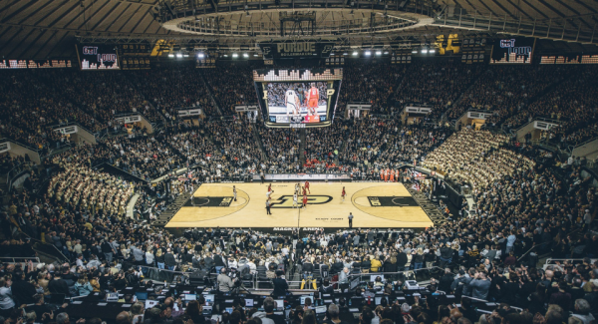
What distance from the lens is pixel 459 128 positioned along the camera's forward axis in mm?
41688

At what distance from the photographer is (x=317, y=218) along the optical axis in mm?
28312

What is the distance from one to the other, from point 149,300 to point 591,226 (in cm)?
1737

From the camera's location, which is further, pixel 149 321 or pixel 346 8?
pixel 346 8

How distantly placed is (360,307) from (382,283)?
12.2ft

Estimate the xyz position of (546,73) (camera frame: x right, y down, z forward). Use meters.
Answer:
(26.89, -9.63, 41.22)

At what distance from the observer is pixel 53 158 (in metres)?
29.1

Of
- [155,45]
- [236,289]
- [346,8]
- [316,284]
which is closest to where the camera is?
[236,289]

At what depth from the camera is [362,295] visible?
36.3ft

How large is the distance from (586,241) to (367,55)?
3818cm

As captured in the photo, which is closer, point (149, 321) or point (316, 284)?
point (149, 321)

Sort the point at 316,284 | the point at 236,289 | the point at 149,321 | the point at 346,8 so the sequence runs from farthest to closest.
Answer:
the point at 346,8 → the point at 316,284 → the point at 236,289 → the point at 149,321

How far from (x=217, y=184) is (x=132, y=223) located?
13.3m

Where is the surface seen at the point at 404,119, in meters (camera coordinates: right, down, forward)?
(13.02, -5.31, 47.00)

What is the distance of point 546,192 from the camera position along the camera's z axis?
20.7m

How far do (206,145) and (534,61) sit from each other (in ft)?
122

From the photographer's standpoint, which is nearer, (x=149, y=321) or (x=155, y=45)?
(x=149, y=321)

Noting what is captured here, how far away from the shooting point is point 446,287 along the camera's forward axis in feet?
39.0

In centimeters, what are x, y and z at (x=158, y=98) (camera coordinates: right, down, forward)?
(-1710, -779, 4638)

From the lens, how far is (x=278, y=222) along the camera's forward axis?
27.6 m

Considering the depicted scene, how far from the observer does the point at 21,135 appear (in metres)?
29.1

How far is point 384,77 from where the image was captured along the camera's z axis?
166ft

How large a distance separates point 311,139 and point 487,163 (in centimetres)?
1865
